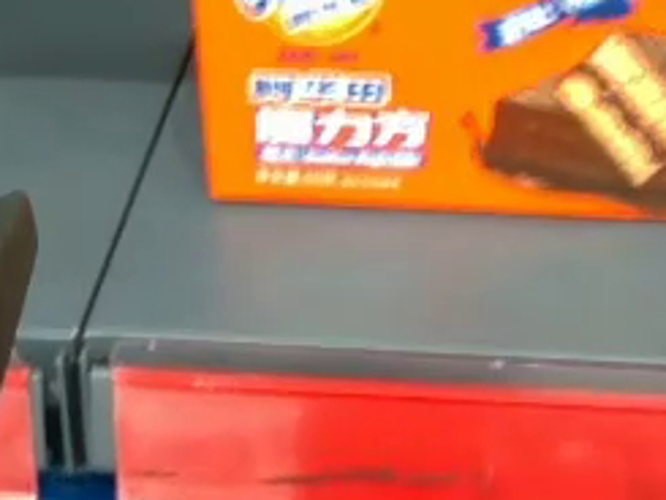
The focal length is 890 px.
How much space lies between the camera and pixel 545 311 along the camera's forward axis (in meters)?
0.237

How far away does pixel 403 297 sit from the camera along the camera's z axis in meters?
0.241

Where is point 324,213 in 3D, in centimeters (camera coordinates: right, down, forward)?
(-0.3, -1.1, 27.0)

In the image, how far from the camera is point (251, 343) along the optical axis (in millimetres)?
229

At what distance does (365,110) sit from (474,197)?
4.3 centimetres

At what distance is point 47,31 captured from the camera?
36.6 cm

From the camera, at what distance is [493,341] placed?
0.748 feet

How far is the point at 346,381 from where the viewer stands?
0.228 metres

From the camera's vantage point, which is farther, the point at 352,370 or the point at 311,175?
the point at 311,175

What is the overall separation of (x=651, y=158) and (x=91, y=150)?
178 mm

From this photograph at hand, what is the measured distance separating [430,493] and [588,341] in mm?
57

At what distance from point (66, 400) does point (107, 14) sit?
0.204 metres

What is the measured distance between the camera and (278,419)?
0.754ft

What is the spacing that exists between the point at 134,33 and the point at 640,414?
25.2cm

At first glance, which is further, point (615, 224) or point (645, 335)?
point (615, 224)

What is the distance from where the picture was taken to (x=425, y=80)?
24.3cm

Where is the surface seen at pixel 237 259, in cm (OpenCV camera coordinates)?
(-2.7, 0.3, 25.4)

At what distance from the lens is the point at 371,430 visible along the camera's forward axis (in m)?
0.230

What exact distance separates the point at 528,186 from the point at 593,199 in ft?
0.066

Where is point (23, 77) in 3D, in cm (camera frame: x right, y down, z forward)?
(-11.9, -6.6, 33.8)
